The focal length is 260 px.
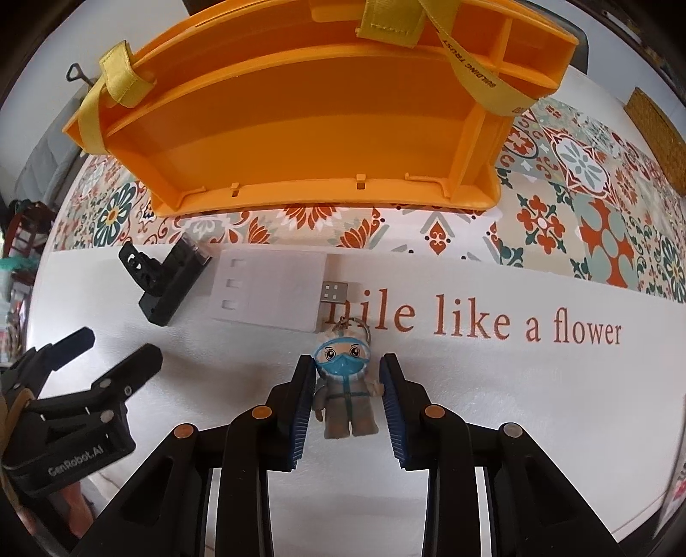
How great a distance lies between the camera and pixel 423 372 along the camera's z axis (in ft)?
0.483

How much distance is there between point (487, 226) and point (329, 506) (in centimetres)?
21.9

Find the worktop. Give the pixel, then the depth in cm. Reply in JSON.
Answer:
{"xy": [493, 411], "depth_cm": 13.5}

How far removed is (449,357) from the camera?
14.8 centimetres

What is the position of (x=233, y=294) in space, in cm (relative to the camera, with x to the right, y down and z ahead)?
(-7.2, 0.0, 15.6)

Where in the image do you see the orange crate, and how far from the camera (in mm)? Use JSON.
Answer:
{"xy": [309, 116], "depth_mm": 115}

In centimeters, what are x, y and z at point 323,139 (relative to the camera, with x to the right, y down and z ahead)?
(-1.4, -9.0, 13.3)

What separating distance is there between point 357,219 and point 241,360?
123 mm

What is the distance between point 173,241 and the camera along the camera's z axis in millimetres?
195

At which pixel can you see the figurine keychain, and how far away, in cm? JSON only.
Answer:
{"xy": [346, 388], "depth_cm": 10.4}

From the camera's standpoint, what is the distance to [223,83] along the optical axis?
83mm

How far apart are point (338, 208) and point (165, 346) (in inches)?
6.73

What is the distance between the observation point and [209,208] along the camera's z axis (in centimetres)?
17.8

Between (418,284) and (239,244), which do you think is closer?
(418,284)

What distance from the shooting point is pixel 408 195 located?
0.529 feet

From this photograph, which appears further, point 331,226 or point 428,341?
point 331,226

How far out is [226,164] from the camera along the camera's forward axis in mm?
153

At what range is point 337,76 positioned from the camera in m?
0.088

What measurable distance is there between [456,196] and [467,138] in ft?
0.171

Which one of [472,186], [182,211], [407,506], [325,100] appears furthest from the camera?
[182,211]
